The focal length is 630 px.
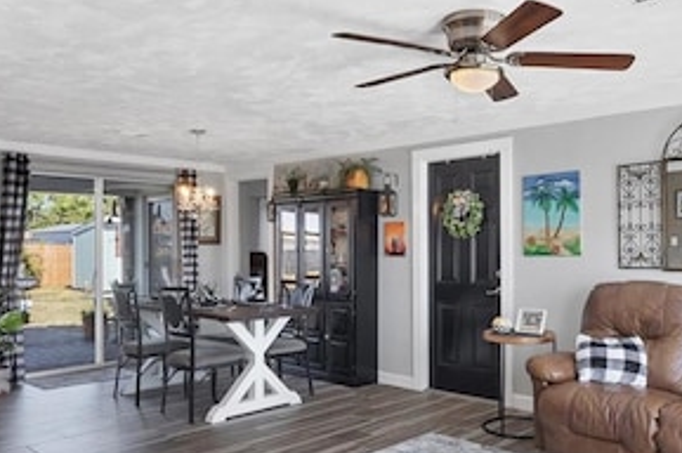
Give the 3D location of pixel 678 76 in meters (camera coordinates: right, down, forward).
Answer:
(2.12, -0.93, 3.86)

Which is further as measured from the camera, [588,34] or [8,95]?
[8,95]

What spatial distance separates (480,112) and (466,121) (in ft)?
1.25

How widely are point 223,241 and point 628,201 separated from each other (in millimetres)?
5346

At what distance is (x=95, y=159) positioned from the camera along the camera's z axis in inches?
284

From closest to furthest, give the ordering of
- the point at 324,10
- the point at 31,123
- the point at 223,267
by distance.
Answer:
the point at 324,10, the point at 31,123, the point at 223,267

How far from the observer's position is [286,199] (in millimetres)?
6867

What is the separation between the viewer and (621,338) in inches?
163

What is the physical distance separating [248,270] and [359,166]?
245 centimetres

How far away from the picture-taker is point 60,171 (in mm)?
7218

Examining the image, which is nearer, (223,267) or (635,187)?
(635,187)

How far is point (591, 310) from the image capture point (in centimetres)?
446

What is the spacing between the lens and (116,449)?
438cm

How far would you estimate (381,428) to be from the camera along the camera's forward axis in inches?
189

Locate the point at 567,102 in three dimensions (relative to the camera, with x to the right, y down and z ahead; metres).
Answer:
(1.65, -0.89, 4.51)

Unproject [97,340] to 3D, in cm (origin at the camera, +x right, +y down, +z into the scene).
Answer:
(-275, 132, 745)

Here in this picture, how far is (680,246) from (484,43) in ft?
8.21

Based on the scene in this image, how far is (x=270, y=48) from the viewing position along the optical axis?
3.42 meters

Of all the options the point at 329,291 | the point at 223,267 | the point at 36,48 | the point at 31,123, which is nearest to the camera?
the point at 36,48

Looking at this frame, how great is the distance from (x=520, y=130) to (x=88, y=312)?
5626mm

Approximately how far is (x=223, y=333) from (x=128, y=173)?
2185mm

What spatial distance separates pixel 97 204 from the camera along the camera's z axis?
7544 mm

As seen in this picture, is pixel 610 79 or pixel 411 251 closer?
pixel 610 79
